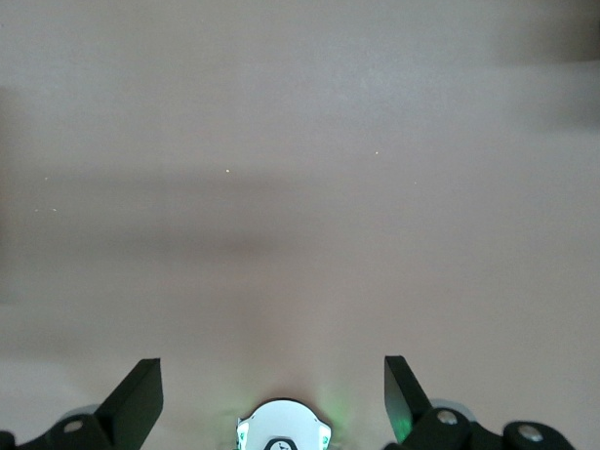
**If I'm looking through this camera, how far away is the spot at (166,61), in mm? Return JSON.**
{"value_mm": 586}

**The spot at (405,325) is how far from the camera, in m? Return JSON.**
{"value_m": 0.699}

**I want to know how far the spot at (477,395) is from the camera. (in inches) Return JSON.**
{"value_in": 29.0}

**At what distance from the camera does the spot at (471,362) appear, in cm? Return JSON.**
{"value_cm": 71.7}

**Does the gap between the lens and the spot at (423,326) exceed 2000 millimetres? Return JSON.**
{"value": false}

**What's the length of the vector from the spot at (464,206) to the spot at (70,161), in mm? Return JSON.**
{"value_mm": 670}

